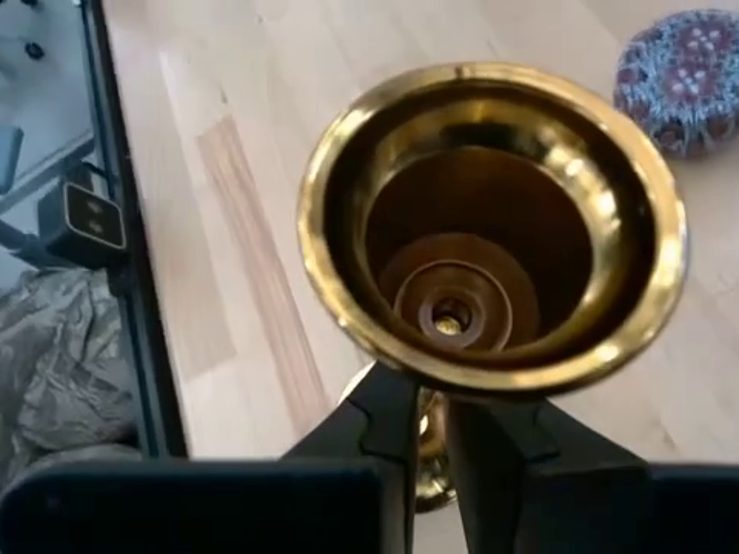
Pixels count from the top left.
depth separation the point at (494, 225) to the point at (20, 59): 215.5 cm
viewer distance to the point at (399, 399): 7.5 cm
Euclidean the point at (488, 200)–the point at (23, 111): 255.6 cm
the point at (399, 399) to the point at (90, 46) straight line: 54.9 cm
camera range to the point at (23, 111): 208.8 cm
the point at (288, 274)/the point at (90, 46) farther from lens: the point at (90, 46)
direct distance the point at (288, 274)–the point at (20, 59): 263.0 cm
